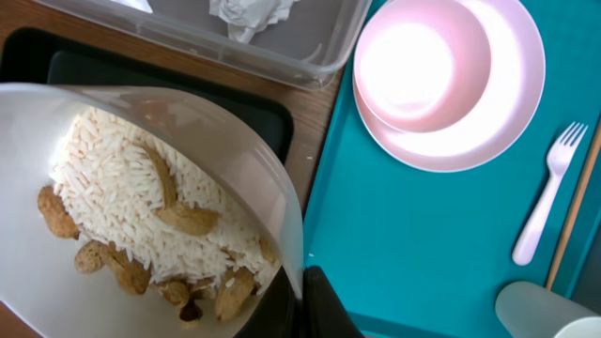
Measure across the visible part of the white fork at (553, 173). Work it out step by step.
Real size: about 16.0 cm
Edges: (515, 263), (575, 123)
Size in pixels = sqrt((575 - 515)^2 + (263 - 123)^2) = 152 px
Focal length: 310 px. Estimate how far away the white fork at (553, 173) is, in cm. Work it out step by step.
Depth = focal length * real size / size in pixels = 310 * 16.0 / 152 = 32.6 cm
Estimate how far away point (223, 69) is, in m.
0.310
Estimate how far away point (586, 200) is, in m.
0.324
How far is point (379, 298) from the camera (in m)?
0.343
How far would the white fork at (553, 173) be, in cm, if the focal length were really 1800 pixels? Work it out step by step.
Depth = focal length * real size / size in pixels = 1800 * 16.0 / 152 = 189.5 cm
